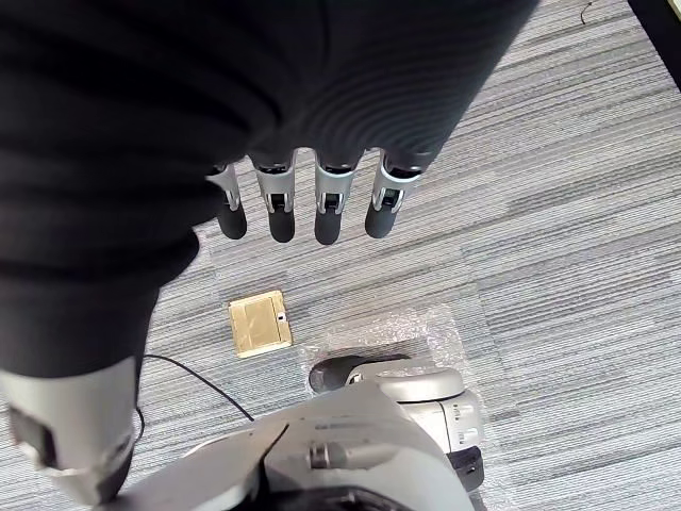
1. Give the pixel coordinates of a brass floor plate.
(259,322)
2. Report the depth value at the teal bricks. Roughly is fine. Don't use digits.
Teal bricks not visible.
